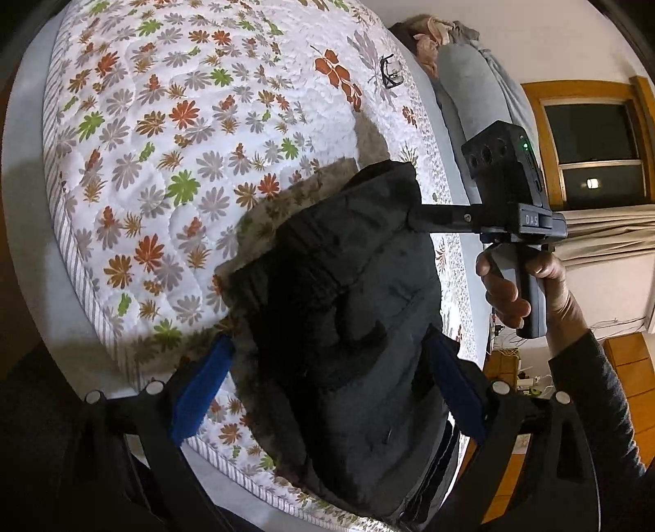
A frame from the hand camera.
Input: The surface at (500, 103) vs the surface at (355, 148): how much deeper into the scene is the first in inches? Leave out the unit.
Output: 19
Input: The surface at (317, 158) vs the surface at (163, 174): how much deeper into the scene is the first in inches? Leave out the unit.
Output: 3
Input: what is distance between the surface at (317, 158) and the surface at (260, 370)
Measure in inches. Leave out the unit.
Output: 6
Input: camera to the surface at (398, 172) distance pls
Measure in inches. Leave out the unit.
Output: 6
